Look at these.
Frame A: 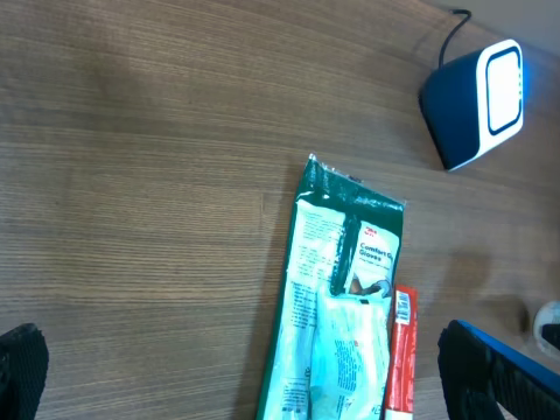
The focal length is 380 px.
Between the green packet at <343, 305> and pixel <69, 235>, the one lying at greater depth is the green packet at <343, 305>.
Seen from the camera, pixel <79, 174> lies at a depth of 277mm.
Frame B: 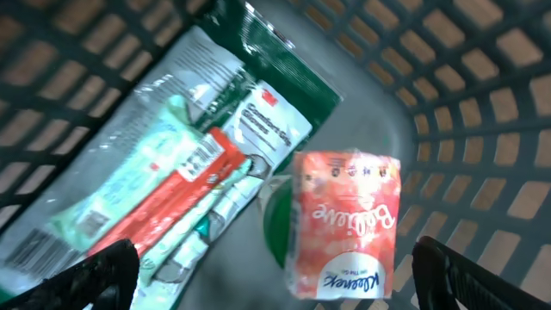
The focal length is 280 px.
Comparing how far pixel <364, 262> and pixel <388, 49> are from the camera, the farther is pixel <388, 49>.
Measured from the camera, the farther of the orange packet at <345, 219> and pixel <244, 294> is pixel <244, 294>.
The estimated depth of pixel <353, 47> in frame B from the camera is 233mm.
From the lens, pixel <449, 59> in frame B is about 184mm away.
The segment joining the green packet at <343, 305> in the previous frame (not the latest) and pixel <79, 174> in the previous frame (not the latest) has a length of 238mm.
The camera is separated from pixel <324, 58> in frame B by 249mm.
